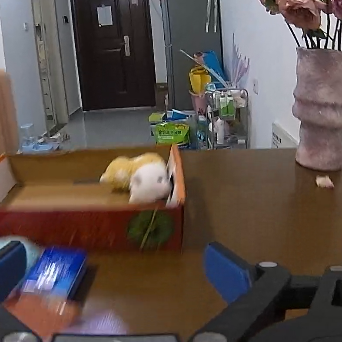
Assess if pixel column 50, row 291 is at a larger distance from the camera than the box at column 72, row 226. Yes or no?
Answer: no
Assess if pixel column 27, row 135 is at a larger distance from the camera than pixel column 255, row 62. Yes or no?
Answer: yes
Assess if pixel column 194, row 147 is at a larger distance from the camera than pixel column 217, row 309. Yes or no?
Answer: yes
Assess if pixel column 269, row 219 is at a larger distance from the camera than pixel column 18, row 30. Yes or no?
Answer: no
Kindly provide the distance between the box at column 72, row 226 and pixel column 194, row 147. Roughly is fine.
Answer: about 99 inches
